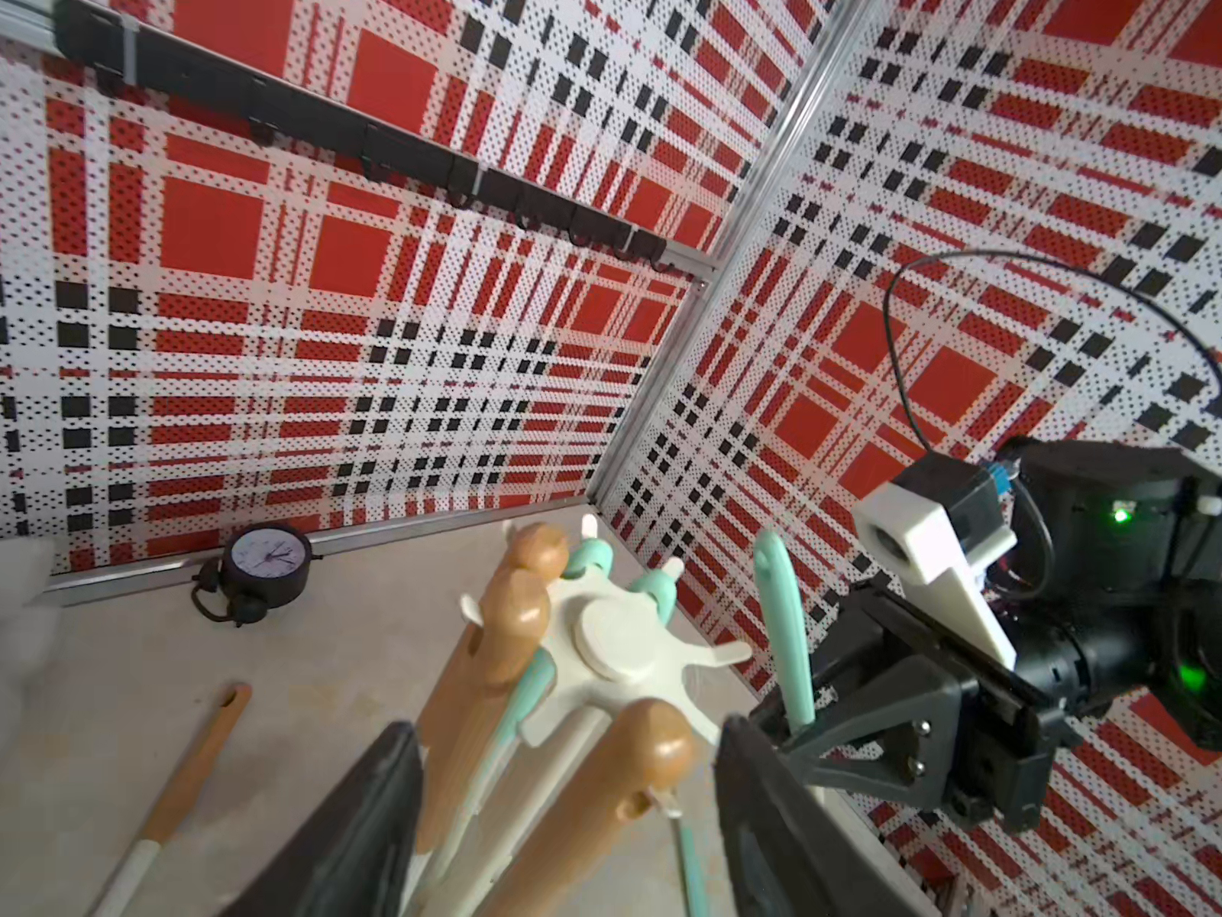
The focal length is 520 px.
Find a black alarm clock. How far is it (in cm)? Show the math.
Location: (260, 571)
Edge pixels: (227, 546), (280, 605)
Apparent size = sqrt((280 - 227)^2 + (605 - 546)^2) = 79 px
True size ≈ 8.2 cm
Depth = focal length * true size / apparent size = 520 * 8.2 / 79 = 54.0 cm
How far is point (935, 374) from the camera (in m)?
0.66
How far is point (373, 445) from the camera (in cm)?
68.1
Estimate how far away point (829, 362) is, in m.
0.75
